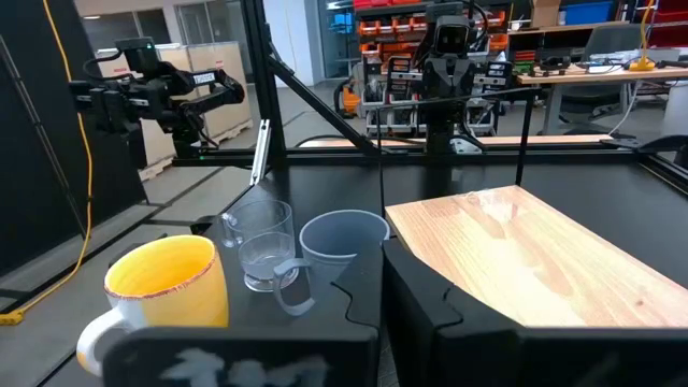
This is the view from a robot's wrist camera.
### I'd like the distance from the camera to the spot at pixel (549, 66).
approx. 229.8 centimeters

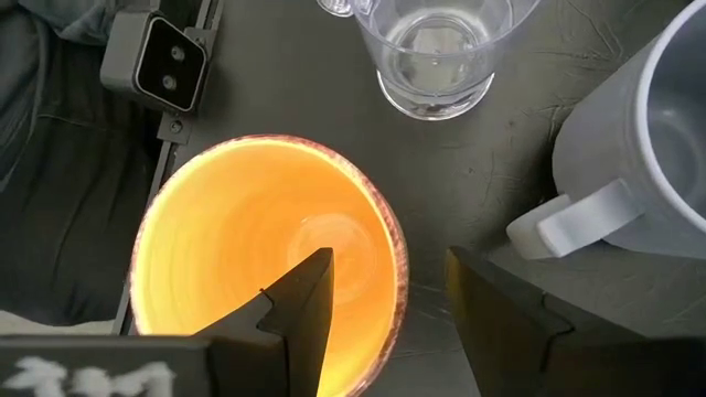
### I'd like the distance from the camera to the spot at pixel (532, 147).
approx. 19.4 centimeters

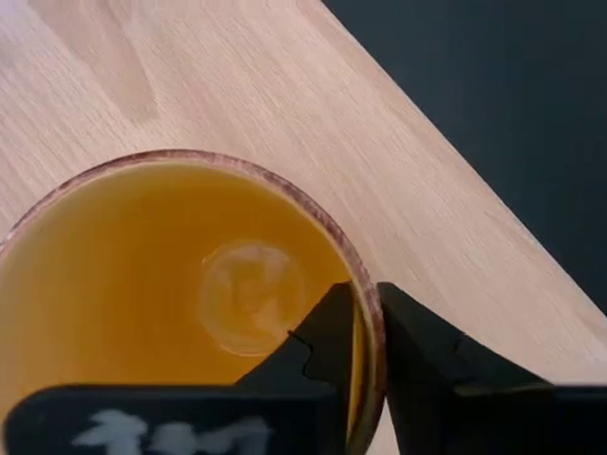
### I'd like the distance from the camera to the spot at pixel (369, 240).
approx. 18.0 centimeters

